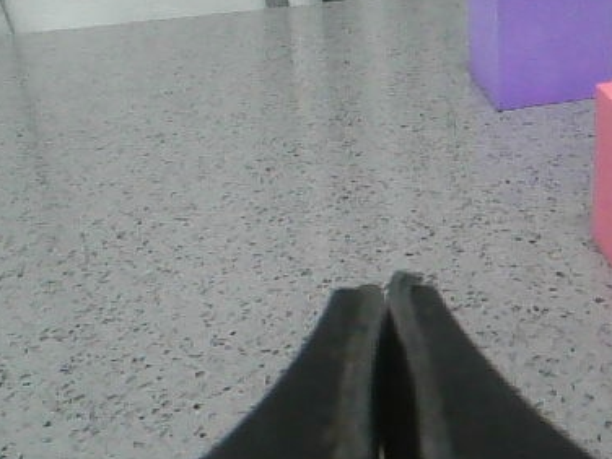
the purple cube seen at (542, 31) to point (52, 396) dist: 26.5 centimetres
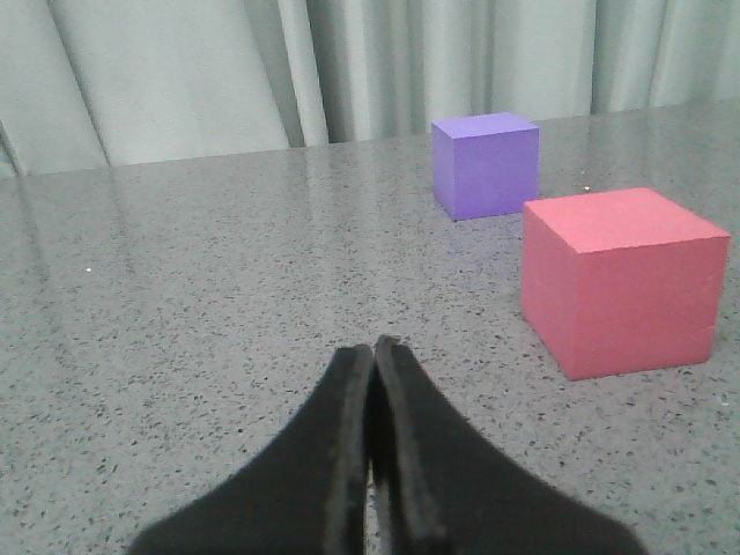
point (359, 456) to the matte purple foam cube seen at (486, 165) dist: 32.8 centimetres
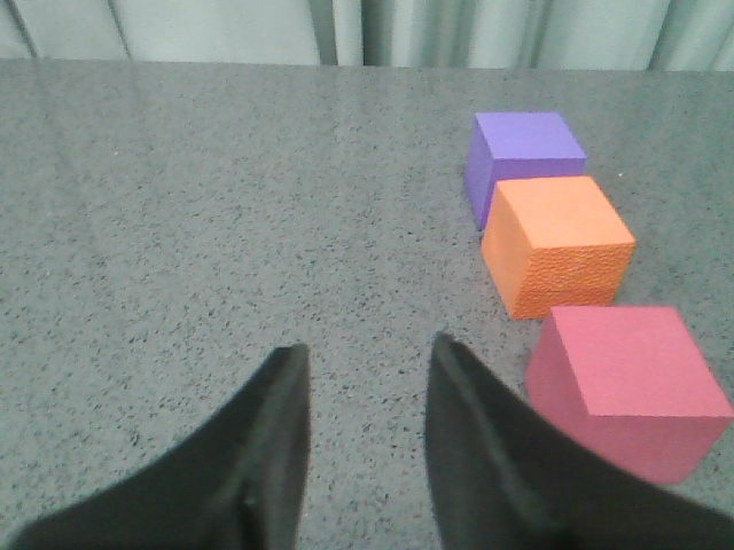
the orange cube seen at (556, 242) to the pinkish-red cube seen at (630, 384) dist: 8.9 centimetres
